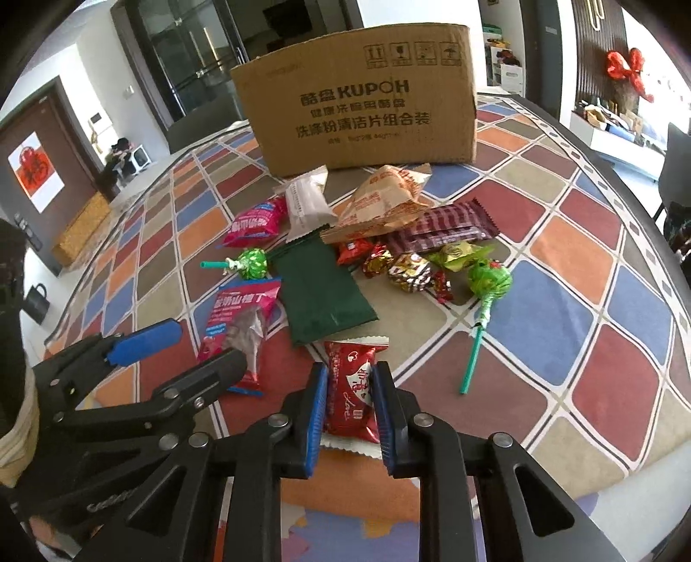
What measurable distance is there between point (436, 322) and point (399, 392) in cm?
6.5

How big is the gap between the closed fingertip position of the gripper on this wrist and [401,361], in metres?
0.028

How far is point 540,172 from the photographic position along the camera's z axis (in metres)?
0.209

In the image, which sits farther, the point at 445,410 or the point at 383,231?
the point at 383,231

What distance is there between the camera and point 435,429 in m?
0.069

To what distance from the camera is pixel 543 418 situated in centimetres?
9.4

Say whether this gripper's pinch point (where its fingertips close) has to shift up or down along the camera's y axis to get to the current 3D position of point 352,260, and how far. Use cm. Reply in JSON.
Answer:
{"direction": "up", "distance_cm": 6.0}

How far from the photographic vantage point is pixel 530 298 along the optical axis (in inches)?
5.42

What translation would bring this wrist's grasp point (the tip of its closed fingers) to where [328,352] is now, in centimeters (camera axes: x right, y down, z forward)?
(-1.1, -0.9, 0.2)

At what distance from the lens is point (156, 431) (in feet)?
0.215

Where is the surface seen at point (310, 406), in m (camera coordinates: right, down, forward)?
(-0.013, 0.037, 0.084)

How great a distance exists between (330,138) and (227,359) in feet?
0.737

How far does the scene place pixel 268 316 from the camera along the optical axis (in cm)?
16.5

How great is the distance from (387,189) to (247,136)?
51.9 cm

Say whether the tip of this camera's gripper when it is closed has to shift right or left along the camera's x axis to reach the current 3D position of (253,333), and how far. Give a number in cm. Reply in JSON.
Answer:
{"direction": "left", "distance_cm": 5.8}

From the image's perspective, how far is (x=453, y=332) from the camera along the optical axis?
0.139 m

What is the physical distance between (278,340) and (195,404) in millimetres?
76

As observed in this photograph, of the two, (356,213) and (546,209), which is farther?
(546,209)

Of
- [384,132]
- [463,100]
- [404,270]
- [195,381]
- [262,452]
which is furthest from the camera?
[384,132]

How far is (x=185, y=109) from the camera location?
1305mm

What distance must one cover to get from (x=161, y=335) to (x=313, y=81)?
9.46 inches

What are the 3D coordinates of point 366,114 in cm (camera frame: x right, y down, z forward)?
(1.5, -17.0, 20.4)

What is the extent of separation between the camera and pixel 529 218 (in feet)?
0.574

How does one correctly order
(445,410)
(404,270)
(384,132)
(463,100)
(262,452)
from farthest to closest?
(384,132) > (463,100) > (404,270) > (445,410) > (262,452)

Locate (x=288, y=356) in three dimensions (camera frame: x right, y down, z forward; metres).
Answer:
(-0.036, 0.035, 0.153)

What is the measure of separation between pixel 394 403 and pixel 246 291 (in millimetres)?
127
